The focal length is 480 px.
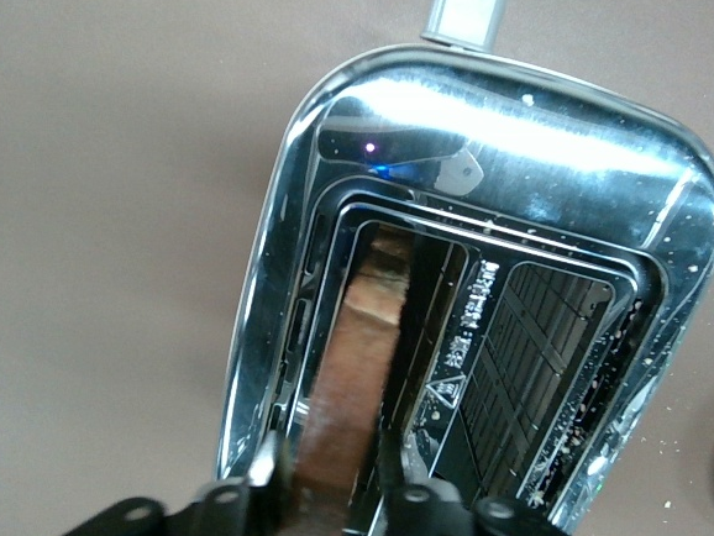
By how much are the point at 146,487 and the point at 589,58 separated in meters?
0.488

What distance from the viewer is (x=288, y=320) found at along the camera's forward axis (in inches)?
6.48

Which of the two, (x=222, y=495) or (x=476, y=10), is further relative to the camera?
(x=476, y=10)

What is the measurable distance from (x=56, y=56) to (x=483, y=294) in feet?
1.036

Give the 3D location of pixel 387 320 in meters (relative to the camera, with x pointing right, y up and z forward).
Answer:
(0.009, -0.016, 0.146)

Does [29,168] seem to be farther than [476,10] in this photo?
Yes

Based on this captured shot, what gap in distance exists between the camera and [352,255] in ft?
0.517

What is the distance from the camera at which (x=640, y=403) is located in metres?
0.171

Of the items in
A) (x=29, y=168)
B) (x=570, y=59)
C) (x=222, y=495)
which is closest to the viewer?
(x=222, y=495)

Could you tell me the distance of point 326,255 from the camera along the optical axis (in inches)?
6.16

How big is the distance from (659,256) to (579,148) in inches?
1.78

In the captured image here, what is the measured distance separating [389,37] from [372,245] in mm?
196

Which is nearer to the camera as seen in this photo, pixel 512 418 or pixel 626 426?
pixel 626 426

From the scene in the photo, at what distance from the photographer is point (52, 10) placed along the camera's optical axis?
30.1cm

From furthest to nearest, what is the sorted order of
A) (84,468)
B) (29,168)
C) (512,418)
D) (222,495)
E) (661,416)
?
(84,468) > (661,416) > (29,168) > (512,418) > (222,495)

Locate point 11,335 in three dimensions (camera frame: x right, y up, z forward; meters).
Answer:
(-0.274, -0.054, 0.380)

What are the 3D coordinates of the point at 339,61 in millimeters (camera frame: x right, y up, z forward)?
(-11, 131, 305)

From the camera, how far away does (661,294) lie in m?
0.156

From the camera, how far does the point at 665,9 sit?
28.9cm

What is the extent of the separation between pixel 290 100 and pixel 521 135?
0.686ft

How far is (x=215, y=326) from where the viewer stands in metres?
0.371

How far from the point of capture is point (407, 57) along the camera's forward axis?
0.139 metres

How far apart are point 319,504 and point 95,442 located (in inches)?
14.46
